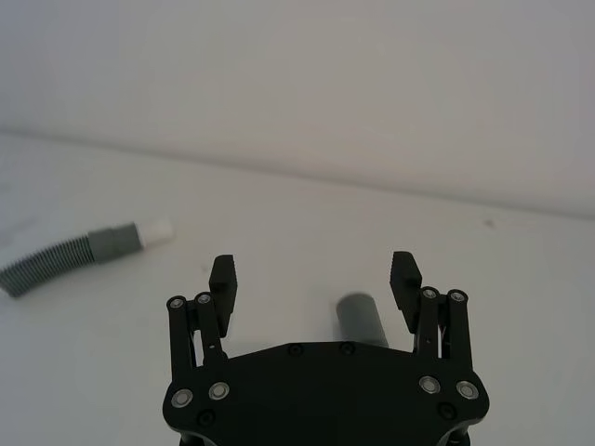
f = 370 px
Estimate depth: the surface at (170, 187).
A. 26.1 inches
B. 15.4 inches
B
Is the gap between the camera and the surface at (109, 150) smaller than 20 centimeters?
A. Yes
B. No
B
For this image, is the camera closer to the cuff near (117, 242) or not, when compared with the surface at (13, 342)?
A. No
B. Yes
A
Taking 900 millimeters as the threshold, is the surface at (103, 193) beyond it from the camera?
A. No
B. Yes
A
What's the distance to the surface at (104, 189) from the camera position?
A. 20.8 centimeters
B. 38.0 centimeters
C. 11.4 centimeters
B
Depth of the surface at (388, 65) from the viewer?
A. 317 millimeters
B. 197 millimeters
A
